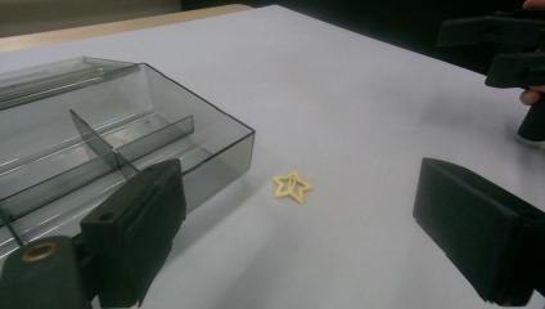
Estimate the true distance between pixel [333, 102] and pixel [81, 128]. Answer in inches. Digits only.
9.2
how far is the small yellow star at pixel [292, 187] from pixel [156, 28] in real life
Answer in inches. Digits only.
12.8
